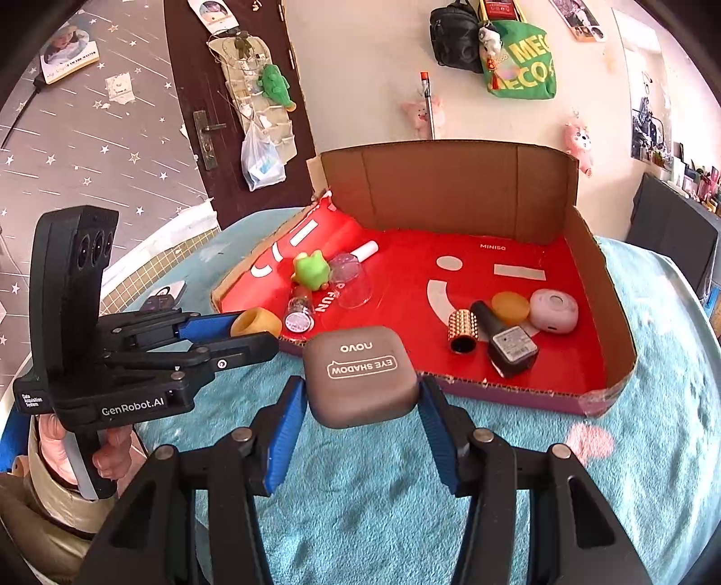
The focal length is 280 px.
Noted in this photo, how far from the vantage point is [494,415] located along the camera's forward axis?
0.173 m

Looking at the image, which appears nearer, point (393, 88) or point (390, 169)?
point (390, 169)

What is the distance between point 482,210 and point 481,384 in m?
0.267

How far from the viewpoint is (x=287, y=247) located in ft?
1.135

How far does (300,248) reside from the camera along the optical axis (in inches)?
14.02

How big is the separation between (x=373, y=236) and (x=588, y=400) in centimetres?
35.2

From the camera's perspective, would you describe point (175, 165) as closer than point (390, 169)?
No

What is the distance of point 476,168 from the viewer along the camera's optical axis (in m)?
0.292

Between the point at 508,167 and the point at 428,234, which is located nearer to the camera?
the point at 508,167

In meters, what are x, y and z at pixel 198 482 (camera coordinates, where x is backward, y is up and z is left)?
(-0.061, -0.051, 0.049)

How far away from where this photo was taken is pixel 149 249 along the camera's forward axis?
656 mm

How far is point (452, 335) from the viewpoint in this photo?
0.209 m

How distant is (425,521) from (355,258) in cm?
28.1

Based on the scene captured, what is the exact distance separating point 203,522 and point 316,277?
26.4cm

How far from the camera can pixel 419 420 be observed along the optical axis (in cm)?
18.5

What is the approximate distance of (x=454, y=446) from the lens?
7.3 centimetres

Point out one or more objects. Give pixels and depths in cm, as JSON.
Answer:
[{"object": "brown eye shadow case", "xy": [360, 375], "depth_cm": 11.0}]

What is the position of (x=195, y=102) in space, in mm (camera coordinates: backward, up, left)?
(-662, 783, 618)
